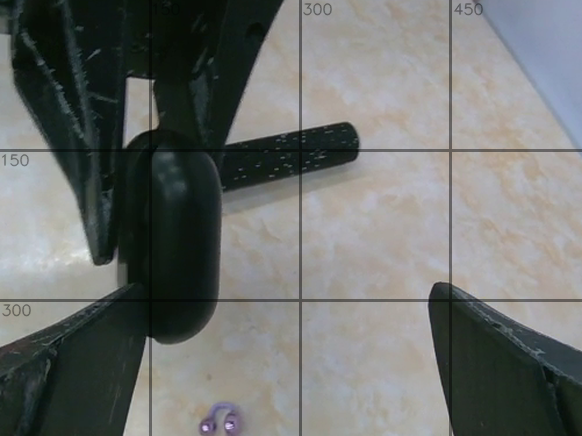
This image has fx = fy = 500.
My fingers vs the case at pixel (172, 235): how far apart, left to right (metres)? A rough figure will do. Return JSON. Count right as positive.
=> {"right_m": -0.03}
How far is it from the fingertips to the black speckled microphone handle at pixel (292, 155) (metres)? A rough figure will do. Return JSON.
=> {"result_m": 0.31}
